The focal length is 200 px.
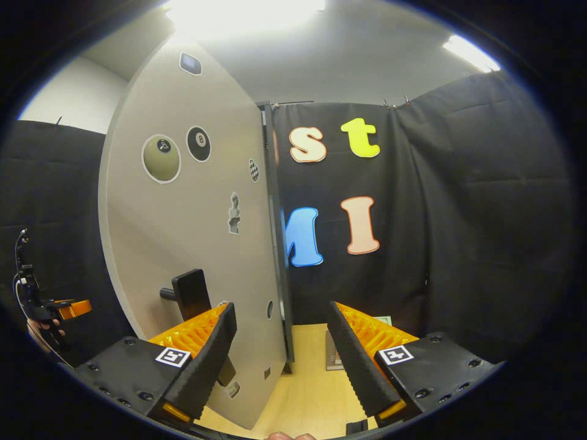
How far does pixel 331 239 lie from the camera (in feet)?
3.035

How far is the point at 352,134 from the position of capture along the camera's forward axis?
3.266ft

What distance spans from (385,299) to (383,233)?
407 millimetres

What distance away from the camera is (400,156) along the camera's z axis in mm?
943

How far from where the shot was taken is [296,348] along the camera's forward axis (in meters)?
0.631

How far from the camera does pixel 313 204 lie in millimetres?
942

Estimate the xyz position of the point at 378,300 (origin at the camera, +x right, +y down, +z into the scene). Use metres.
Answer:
(0.462, 0.481, 0.889)

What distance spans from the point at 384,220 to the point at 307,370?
84.1cm

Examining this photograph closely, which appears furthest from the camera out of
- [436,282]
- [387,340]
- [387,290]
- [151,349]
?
[387,290]

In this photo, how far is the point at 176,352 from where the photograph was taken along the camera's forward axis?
5.9cm

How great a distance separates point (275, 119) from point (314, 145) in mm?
287

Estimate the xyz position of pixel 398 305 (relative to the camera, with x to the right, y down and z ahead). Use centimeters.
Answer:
(57.7, 51.4, 85.7)

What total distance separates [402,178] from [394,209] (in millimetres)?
203

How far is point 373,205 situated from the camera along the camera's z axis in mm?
940

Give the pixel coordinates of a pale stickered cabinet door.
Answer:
[180, 214]

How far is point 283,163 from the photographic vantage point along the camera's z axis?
0.956 meters

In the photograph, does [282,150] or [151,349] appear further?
[282,150]
